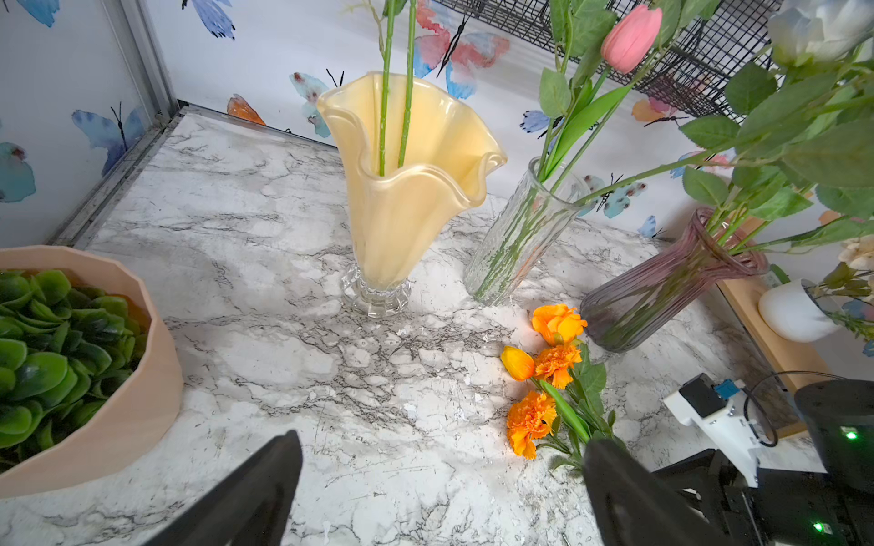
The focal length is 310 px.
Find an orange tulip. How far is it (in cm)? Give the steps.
Pixel: (556, 323)
Edge pixels: (542, 335), (575, 308)
Apparent size = sqrt((575 - 542)^2 + (335 - 308)^2) = 43 px
Actual size: about 5.8 cm
Distance from the camera = focal length * actual size / apparent size = 310 * 5.8 / 43 = 41.8 cm
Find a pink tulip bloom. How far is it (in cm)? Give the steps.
Pixel: (629, 40)
Edge pixels: (618, 24), (650, 48)
Apparent size = sqrt((650 - 618)^2 + (48 - 24)^2) = 40 px
Actual size: about 3.3 cm
Distance from the camera = focal length * actual size / apparent size = 310 * 3.3 / 40 = 25.6 cm
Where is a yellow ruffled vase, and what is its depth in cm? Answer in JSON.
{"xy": [405, 203], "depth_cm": 22.4}
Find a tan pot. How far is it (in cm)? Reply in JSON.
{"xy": [132, 422], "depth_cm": 20.2}
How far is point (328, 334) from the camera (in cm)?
35.5
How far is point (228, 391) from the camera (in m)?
0.294
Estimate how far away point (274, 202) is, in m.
0.427
